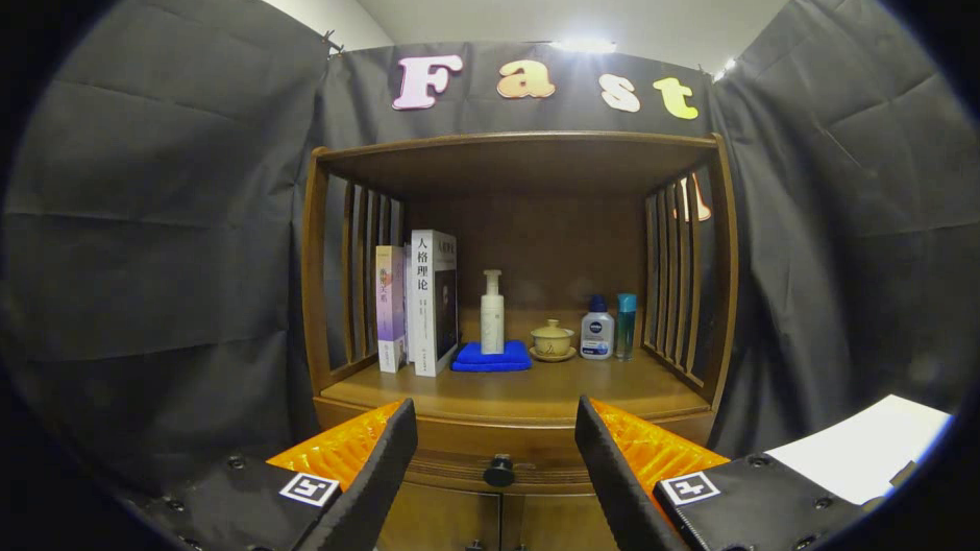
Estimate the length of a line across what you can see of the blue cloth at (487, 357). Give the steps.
Physical size ≈ 13.0 cm
Opposite edges: (453, 359), (529, 355)
Apparent size = √((529 - 453)² + (359 - 355)²) = 76 px
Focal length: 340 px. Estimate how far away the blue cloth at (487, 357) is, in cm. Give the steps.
Depth = focal length · physical size / apparent size = 340 · 13.0 / 76 = 58.2 cm
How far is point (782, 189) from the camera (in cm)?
88.4
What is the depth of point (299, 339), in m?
0.876
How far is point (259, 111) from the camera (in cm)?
79.7
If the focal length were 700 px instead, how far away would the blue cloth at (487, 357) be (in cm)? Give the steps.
Depth = focal length · physical size / apparent size = 700 · 13.0 / 76 = 119.7 cm
